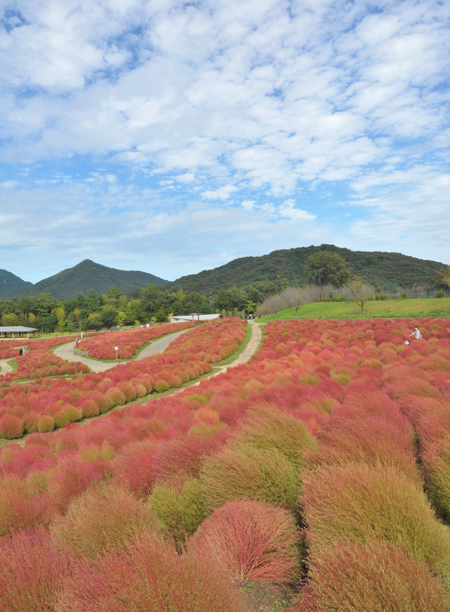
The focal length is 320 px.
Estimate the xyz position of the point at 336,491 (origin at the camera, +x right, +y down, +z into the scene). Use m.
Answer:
(0.94, 1.57, 2.77)

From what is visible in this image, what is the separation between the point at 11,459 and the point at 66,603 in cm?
671

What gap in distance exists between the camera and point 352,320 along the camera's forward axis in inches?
1145

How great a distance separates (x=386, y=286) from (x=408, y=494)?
62.4m

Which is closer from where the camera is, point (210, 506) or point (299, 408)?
point (210, 506)

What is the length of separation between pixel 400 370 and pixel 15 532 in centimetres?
749

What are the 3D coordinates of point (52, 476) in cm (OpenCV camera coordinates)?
(-268, 266, 507)

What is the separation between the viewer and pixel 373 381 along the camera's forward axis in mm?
7353

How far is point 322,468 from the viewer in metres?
3.20

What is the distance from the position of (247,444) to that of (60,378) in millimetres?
18014

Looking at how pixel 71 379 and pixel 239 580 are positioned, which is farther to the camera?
pixel 71 379

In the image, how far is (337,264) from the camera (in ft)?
237

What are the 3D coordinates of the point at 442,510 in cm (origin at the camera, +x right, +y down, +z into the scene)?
(218, 207, 330)

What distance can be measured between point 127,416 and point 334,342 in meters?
12.5

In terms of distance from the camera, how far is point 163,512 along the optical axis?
362 centimetres

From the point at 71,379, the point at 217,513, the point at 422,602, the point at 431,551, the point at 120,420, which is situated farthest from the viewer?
the point at 71,379

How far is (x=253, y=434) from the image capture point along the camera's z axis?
461 centimetres

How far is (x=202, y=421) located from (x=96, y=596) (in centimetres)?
432

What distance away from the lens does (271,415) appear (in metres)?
4.96

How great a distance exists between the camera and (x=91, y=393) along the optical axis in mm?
14533

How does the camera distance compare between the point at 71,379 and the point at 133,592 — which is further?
the point at 71,379

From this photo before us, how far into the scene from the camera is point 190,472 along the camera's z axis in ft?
14.6

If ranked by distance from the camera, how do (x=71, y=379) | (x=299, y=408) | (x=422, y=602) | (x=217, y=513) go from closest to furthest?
(x=422, y=602)
(x=217, y=513)
(x=299, y=408)
(x=71, y=379)
